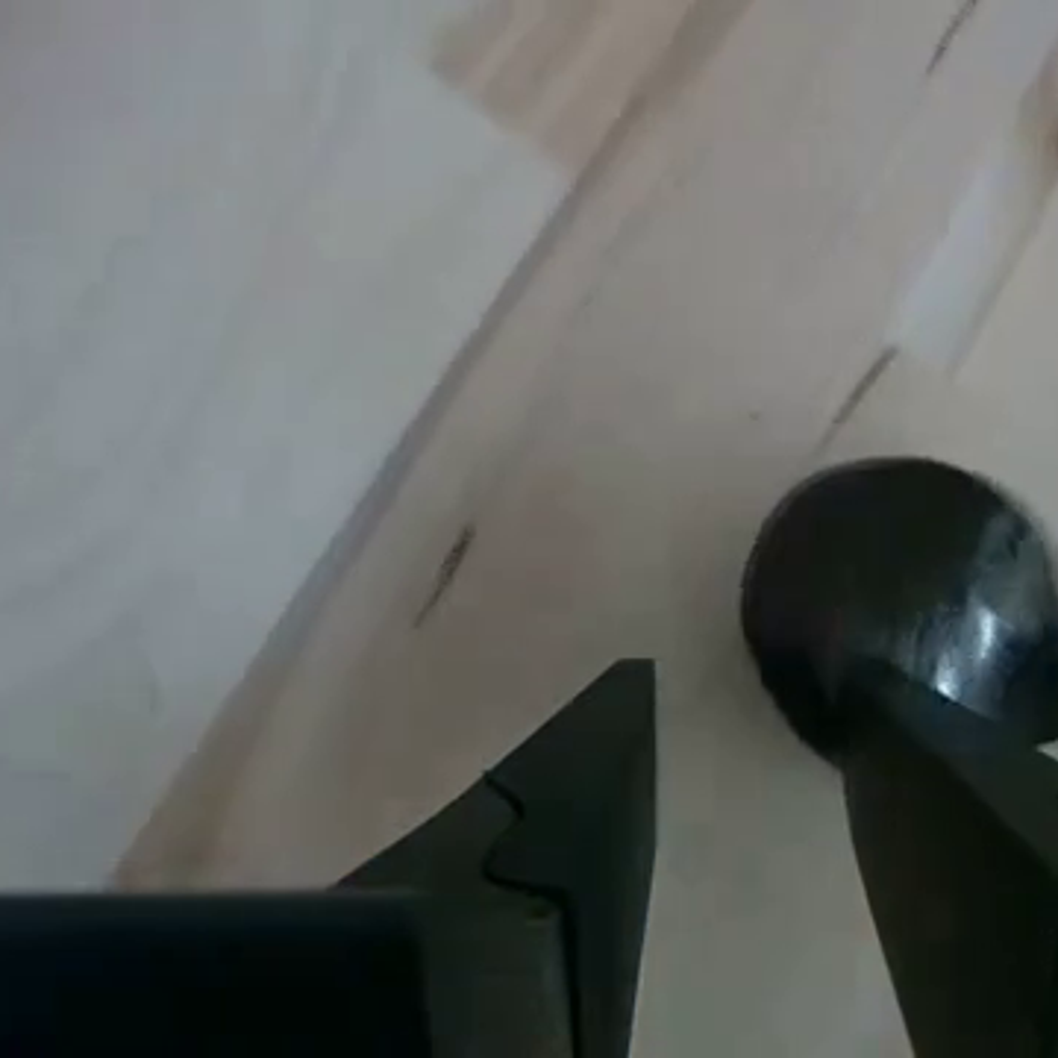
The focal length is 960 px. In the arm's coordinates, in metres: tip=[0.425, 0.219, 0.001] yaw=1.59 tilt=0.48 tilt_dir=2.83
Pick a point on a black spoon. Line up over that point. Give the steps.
Black spoon: at (903, 589)
Where the gripper would land: (746, 699)
Error right in the picture ≈ 0.017 m
Error up in the picture ≈ 0.014 m
Picture right, in the arm's axes = (cos(yaw), sin(yaw)) = (cos(1.59), sin(1.59)) = (-0.019, 1.000)
Picture up, in the arm's axes = (-sin(yaw), cos(yaw)) = (-1.000, -0.019)
Move = error right × picture right + error up × picture up = 0.017 × (-0.019, 1.000) + 0.014 × (-1.000, -0.019) = (-0.014, 0.017) m
New position = tip + move = (0.425, 0.219) + (-0.014, 0.017) = (0.411, 0.236) m
Length of the move = √((-0.014)² + 0.017²) = 0.022 m
Lined up before the move (within 0.02 m)? 0.022 ≥ 0.02, so no
